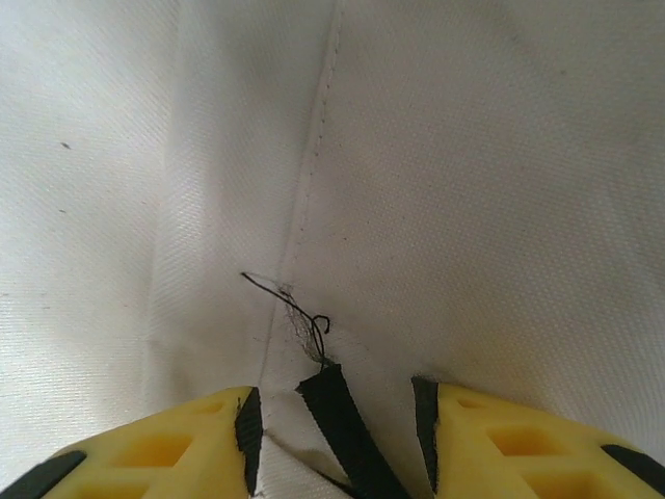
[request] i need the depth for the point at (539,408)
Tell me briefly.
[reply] Around 8.0 centimeters.
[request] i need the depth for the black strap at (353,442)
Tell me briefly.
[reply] Around 9.7 centimeters.
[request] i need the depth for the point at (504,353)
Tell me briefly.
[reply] Around 8.0 centimeters.
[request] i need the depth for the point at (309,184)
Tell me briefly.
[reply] Around 8.5 centimeters.
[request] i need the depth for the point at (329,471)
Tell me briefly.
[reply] Around 10.4 centimeters.
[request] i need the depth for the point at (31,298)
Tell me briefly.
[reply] Around 9.1 centimeters.
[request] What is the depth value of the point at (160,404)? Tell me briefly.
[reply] 10.2 centimeters from the camera.
